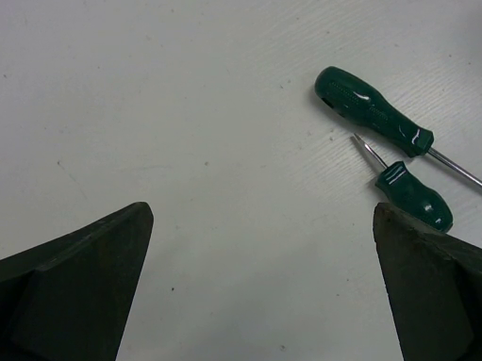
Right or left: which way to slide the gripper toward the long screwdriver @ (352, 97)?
right
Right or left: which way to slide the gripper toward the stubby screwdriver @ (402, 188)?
right
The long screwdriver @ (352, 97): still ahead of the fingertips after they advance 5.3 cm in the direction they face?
Yes
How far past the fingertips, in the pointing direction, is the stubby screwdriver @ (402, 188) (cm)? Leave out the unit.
7.2
